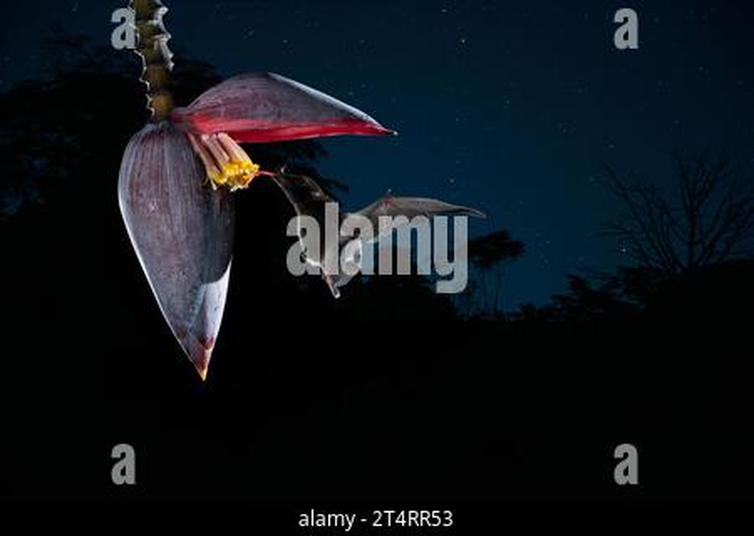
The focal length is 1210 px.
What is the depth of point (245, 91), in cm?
87.7
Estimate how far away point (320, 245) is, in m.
0.90
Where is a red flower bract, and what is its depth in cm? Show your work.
Location: (180, 233)
Opposite edges: (153, 126), (203, 377)
Span in pixels = sqrt((203 - 153)^2 + (377 - 126)^2) = 256 px
Real span ≈ 19.4 cm
Distance from the camera = focal length * real span / span in pixels = 1210 * 19.4 / 256 = 91.7 cm
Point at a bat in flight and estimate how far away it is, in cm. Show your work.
Location: (362, 231)
Opposite edges: (297, 226), (485, 216)
Span in pixels = sqrt((485 - 297)^2 + (226 - 216)^2) = 188 px
Real span ≈ 13.9 cm
Distance from the camera = focal length * real span / span in pixels = 1210 * 13.9 / 188 = 89.5 cm
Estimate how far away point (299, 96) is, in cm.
87.0
